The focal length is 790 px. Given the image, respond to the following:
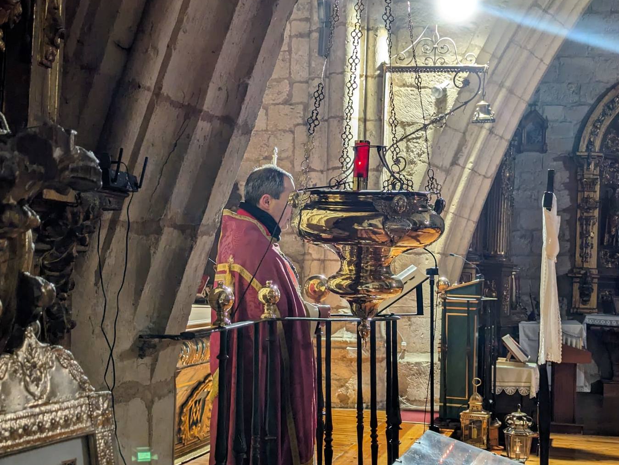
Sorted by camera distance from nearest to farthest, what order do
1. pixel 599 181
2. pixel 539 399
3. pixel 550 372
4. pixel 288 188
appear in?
pixel 288 188 < pixel 539 399 < pixel 550 372 < pixel 599 181

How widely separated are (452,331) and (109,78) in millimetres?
3702

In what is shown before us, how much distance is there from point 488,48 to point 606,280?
3981mm

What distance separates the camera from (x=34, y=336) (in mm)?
1285

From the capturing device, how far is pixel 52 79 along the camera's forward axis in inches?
71.3

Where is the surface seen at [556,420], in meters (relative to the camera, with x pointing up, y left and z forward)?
(-1.63, -2.13, 6.81)

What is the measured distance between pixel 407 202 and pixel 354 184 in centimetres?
19

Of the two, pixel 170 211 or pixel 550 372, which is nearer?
pixel 170 211

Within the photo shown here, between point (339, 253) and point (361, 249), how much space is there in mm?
115

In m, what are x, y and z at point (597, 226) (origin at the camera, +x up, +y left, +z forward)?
(0.07, -3.21, 8.79)

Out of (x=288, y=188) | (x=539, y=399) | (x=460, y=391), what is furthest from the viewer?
(x=460, y=391)

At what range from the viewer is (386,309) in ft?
20.3

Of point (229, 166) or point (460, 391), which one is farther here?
point (460, 391)

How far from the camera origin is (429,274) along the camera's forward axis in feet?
13.1

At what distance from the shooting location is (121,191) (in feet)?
6.80

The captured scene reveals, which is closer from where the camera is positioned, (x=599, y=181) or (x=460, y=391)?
(x=460, y=391)

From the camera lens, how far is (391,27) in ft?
20.5

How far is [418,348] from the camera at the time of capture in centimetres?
615

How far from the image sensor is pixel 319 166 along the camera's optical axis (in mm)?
5828

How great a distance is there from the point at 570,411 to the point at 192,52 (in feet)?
18.0

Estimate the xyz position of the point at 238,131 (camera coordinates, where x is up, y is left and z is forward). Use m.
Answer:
(0.34, 0.24, 2.67)

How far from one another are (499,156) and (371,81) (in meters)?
1.36

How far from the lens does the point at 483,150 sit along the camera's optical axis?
641cm
